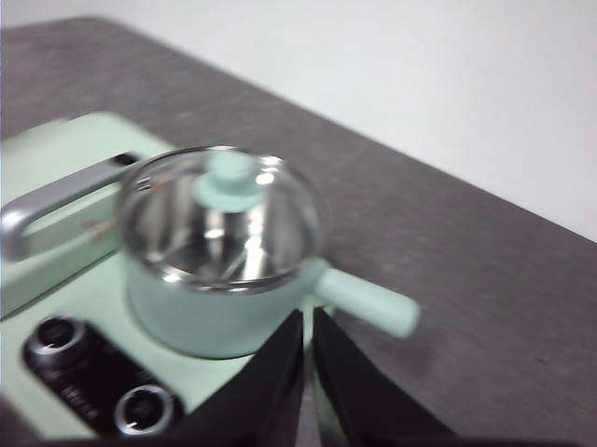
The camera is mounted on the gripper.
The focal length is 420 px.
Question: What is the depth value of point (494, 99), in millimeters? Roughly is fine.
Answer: 623 millimetres

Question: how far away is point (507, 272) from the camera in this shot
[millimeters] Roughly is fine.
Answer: 554 millimetres

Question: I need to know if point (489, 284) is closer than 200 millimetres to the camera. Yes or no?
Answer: No

